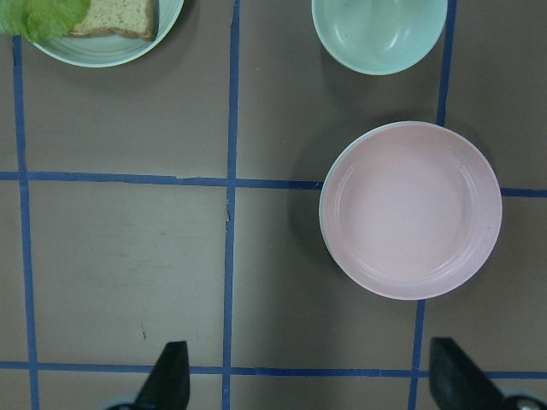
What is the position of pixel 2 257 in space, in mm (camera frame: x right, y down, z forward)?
(-327, 61, 471)

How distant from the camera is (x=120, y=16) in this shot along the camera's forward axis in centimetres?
41.5

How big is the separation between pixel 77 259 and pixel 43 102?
185 mm

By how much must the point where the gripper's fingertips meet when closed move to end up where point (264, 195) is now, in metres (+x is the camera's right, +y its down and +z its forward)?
(-0.026, -0.071, 0.312)

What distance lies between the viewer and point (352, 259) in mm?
468

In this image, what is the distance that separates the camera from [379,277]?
0.475 m

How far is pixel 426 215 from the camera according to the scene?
18.68 inches

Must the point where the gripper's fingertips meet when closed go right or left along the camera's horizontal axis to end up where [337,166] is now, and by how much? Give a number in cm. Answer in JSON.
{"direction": "right", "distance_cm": 5.5}

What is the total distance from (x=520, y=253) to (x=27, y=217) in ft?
1.961

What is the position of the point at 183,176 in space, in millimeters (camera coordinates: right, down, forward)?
(-109, -36, 466)

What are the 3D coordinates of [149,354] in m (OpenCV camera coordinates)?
(-0.157, 0.186, 0.496)

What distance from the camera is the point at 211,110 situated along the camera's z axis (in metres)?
0.456

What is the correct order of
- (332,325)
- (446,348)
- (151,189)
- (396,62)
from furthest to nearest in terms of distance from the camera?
1. (332,325)
2. (151,189)
3. (396,62)
4. (446,348)

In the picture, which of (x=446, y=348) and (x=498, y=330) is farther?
(x=498, y=330)

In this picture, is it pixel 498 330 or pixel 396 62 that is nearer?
pixel 396 62

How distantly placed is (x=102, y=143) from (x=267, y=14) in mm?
238

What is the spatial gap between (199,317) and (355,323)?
0.641ft

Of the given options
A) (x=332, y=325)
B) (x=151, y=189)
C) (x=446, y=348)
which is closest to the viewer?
(x=446, y=348)

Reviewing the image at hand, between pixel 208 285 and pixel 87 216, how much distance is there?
16.4 cm

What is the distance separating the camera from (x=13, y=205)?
1.518 feet

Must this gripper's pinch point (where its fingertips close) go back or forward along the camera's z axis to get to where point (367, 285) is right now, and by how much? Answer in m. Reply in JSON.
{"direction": "forward", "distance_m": 0.299}

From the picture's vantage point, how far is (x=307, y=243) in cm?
48.2

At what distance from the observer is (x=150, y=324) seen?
490 mm

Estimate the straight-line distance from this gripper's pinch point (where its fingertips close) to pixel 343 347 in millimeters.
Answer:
370

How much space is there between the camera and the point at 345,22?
441mm

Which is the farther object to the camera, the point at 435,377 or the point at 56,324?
the point at 56,324

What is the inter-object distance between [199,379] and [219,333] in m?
0.067
